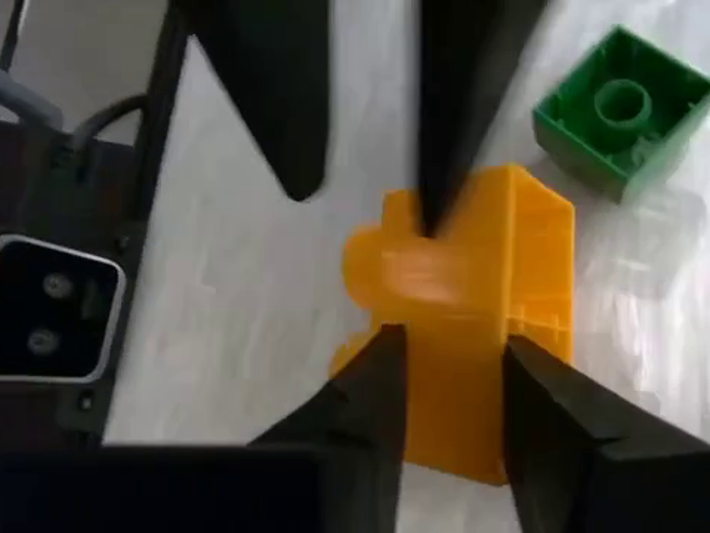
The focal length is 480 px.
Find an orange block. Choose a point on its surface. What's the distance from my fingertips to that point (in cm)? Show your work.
Where the fingertips would meet: at (454, 349), depth ≈ 10.9 cm
Orange block: at (472, 283), depth ≈ 9.4 cm
Forward = object depth - fingertip depth = 9.4 - 10.9 = -1.5 cm
Right of the fingertips ≈ 0.2 cm
Down from the fingertips ≈ -1.5 cm
Distance = √(forward² + right² + down²) = √((-1.5)² + 0.2² + (-1.5)²) = 2.1 cm
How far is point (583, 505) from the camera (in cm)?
6.6
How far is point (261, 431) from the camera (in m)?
0.141
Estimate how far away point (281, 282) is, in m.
0.148
